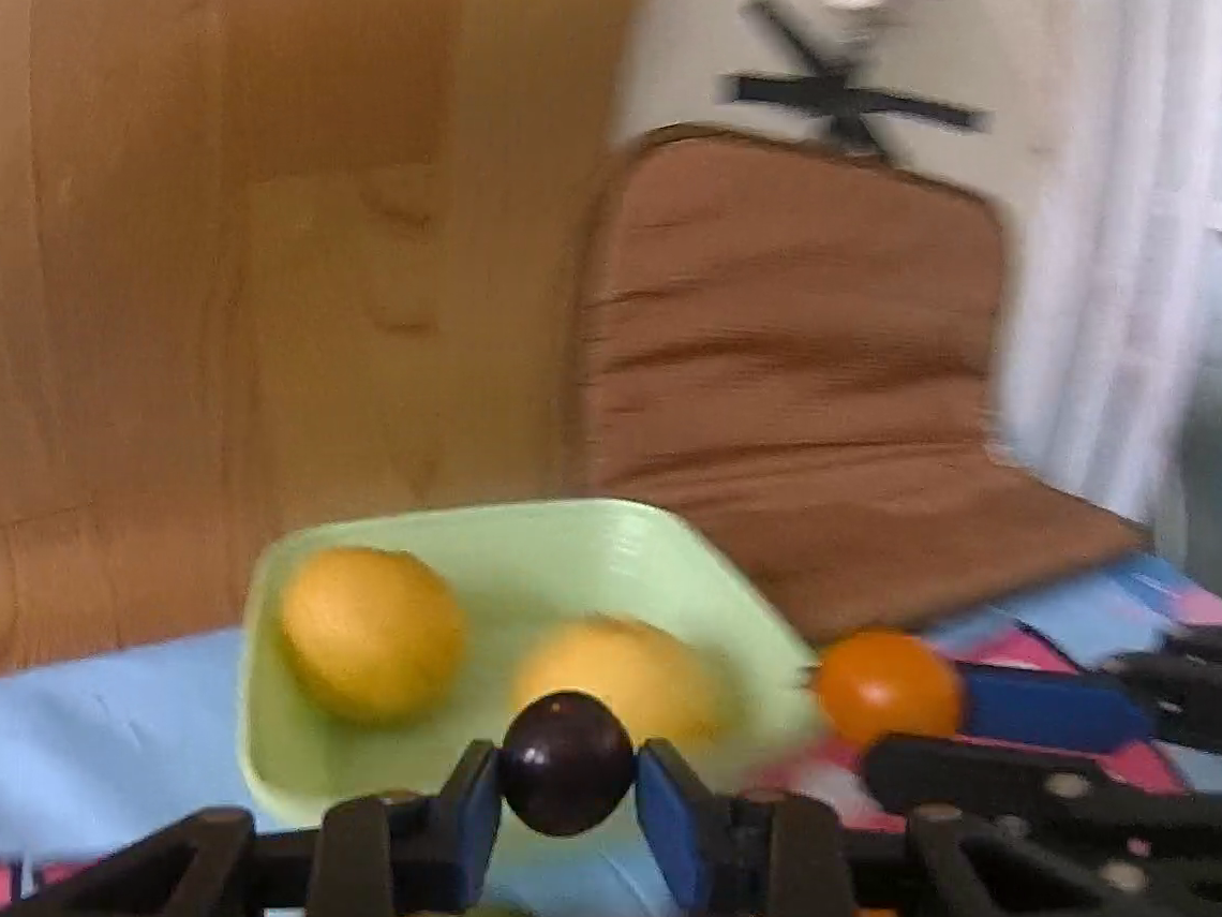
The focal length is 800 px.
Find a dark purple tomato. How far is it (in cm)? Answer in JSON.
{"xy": [569, 764], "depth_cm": 14.4}
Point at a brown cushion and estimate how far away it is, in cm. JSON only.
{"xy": [789, 319], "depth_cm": 43.9}
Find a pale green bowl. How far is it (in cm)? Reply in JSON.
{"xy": [534, 565], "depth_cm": 34.5}
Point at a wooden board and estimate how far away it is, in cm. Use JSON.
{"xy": [146, 197], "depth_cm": 26.8}
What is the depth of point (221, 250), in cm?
29.9
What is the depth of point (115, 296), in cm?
28.6
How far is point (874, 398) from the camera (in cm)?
50.2
